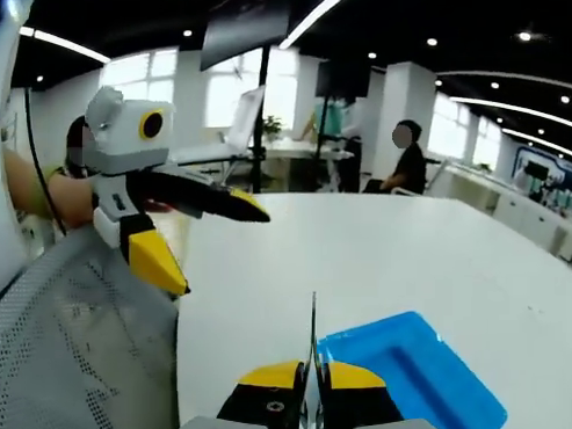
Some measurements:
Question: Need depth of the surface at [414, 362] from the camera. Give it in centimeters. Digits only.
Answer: 20.4

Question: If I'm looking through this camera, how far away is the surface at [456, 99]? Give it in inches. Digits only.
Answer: 157.5

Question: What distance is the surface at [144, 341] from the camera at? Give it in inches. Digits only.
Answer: 8.3

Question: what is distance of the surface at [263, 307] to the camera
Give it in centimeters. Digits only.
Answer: 30.5

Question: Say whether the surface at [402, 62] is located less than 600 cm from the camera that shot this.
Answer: yes

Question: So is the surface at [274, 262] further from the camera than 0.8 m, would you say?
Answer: no

